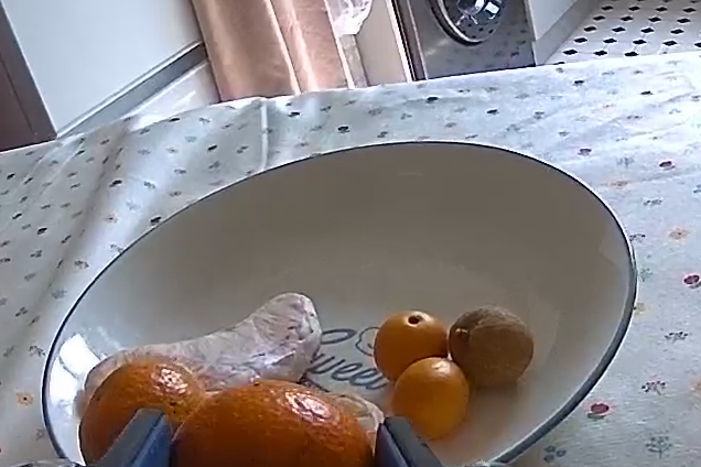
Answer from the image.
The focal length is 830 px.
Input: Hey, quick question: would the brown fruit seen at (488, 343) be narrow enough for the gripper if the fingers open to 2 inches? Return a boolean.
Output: True
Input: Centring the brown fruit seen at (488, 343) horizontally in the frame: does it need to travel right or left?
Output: left
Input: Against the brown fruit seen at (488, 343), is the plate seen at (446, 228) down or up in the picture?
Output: up
